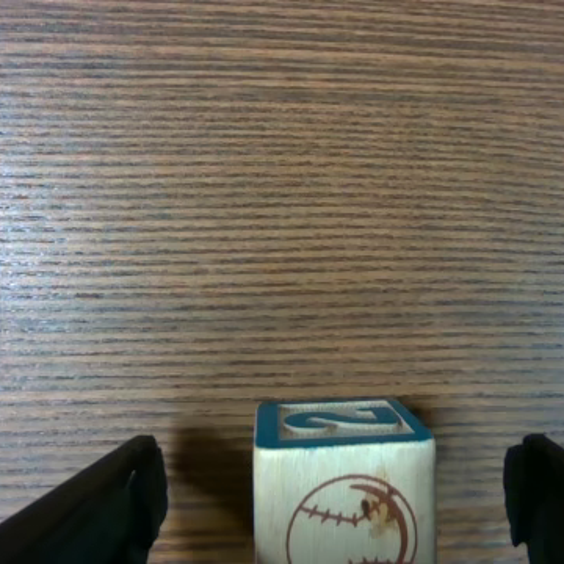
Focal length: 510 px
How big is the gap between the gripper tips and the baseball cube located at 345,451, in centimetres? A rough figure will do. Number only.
2
